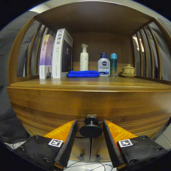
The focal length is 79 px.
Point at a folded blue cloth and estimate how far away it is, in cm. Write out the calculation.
Position in the image: (83, 73)
Endpoints: (68, 73), (100, 73)
Span in pixels = 100 - 68 = 32 px
True span ≈ 13.4 cm
Distance = focal length × true span / span in pixels = 79 × 13.4 / 32 = 33.1 cm
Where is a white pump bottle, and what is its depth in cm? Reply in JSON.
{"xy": [84, 59], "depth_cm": 35.6}
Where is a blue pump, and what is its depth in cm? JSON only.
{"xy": [103, 65], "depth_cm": 35.7}
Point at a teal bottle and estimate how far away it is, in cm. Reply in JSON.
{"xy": [113, 64], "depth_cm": 37.4}
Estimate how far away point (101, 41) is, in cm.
42.0
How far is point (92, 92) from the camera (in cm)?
13.5
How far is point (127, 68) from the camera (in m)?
0.366
